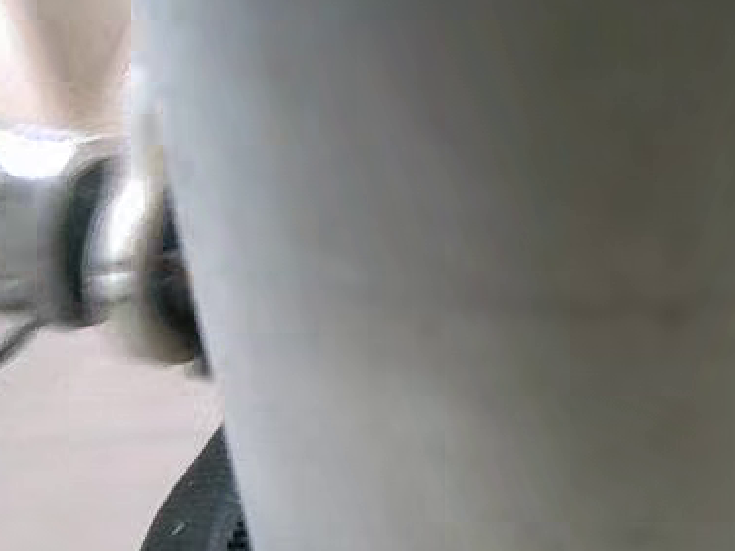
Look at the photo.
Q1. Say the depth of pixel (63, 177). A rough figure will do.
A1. 8 in.

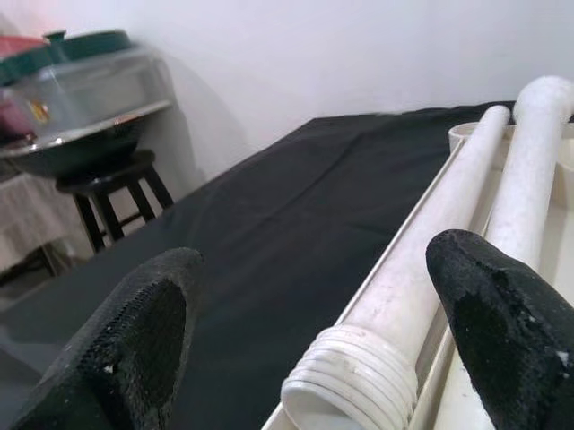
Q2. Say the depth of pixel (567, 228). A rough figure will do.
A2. 11 in.

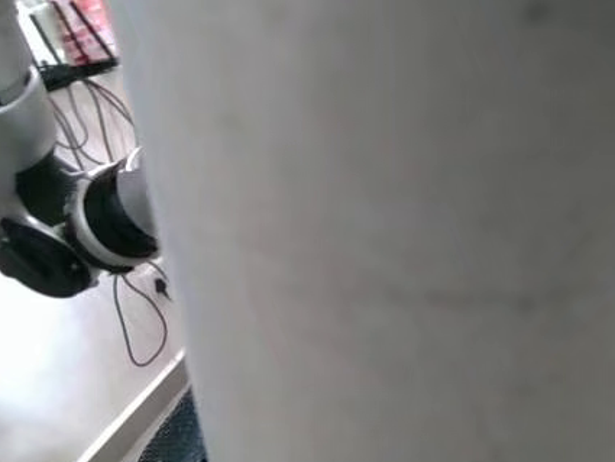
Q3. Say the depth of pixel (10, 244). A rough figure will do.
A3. 15 in.

